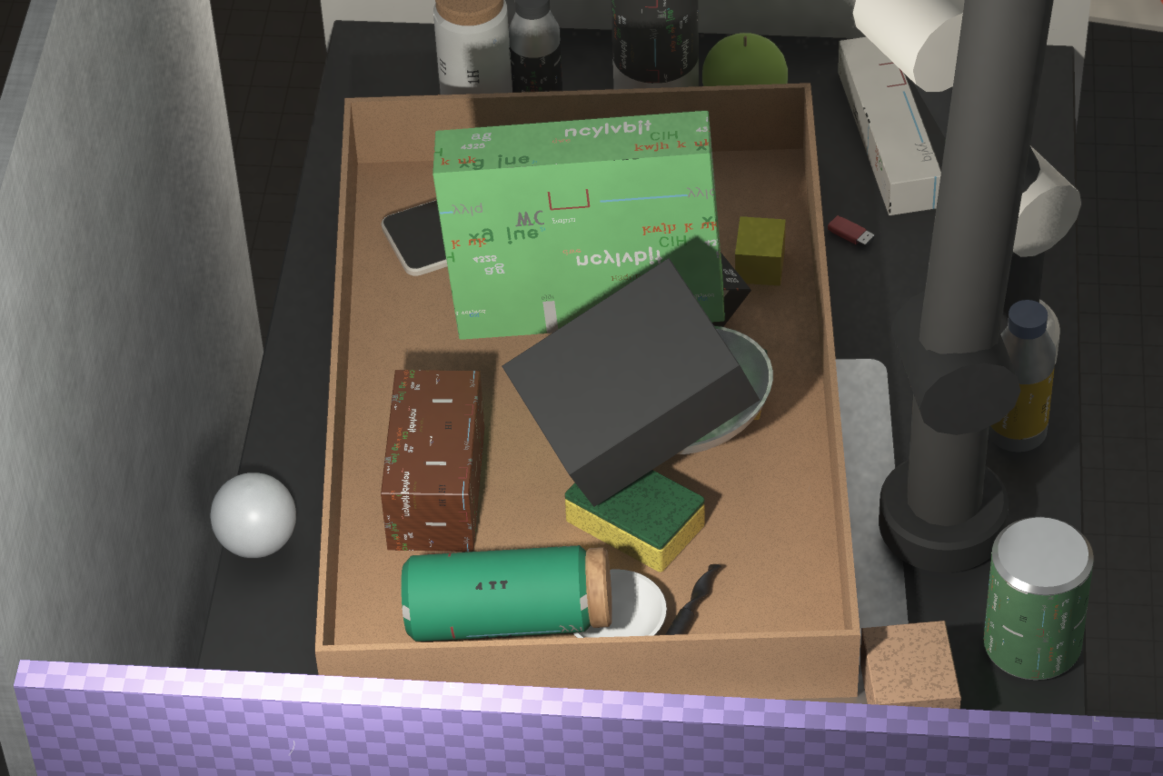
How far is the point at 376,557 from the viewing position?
2.52 m

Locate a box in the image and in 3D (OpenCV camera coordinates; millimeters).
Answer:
(889,127), at (266, -224, 2780)

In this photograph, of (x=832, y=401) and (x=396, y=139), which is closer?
(x=832, y=401)

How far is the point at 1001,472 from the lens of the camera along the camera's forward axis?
2.56 meters

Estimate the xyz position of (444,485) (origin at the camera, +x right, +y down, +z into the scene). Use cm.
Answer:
(-10.5, 7.5, 247.5)

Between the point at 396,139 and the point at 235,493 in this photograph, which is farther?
the point at 396,139

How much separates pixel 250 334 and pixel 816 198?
2.605 feet

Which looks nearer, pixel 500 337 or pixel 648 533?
pixel 648 533

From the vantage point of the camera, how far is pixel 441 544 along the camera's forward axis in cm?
251.4

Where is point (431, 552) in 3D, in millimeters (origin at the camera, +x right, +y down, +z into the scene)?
(-118, 129, 2520)

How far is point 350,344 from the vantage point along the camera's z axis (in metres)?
2.67

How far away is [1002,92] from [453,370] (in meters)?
0.66

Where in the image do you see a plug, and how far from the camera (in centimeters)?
[850,231], 274.0 centimeters

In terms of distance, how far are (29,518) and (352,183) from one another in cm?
49.8

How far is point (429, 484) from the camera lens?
247.6 cm

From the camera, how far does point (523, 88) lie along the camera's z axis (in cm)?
283.3

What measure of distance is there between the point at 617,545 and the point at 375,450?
223mm

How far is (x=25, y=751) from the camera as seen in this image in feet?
7.99

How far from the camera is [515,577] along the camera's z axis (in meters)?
2.40
